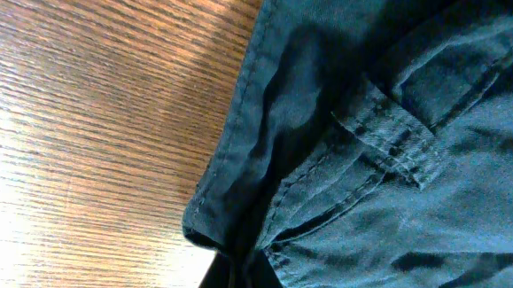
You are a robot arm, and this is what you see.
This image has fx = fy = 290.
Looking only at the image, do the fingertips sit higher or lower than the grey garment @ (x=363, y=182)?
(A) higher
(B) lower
B
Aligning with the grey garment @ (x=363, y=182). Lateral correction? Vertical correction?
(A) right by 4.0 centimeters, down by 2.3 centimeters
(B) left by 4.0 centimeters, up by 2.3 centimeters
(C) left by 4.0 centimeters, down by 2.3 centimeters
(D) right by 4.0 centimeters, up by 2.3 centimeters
D
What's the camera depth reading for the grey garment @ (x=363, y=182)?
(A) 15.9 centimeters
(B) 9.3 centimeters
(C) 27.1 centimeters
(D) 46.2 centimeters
B
